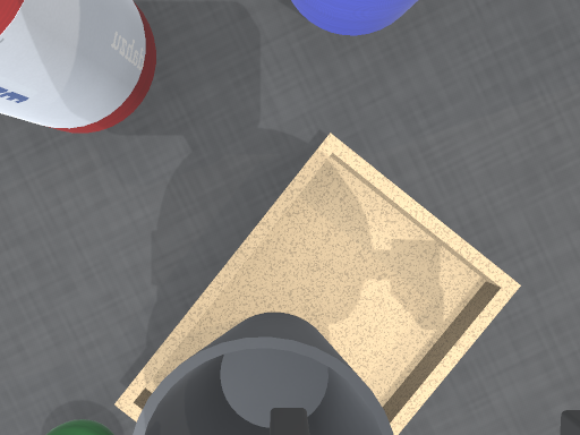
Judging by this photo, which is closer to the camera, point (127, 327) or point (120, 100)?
point (120, 100)

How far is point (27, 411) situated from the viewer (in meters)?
0.211

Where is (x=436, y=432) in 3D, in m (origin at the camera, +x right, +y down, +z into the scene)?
(0.062, 0.091, 0.210)

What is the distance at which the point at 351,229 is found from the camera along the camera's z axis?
204 mm

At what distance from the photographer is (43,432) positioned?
0.694 feet

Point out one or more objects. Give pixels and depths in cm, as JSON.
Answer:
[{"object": "cup", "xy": [263, 385], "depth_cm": 20.3}, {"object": "tray", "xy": [349, 284], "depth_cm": 20.5}]

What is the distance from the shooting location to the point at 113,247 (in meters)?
0.208

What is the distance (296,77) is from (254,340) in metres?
0.118

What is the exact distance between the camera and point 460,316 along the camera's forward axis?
0.202m

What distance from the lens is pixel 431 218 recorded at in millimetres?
188

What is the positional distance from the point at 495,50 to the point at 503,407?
150 millimetres

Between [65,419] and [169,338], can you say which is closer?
[169,338]

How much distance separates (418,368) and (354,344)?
2.8 centimetres

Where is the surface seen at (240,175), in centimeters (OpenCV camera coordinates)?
(-2.1, -1.8, 20.7)

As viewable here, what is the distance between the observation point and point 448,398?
8.24 inches

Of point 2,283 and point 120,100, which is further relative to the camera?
point 2,283

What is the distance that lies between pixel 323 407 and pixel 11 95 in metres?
0.155

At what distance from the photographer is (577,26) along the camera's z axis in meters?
0.203
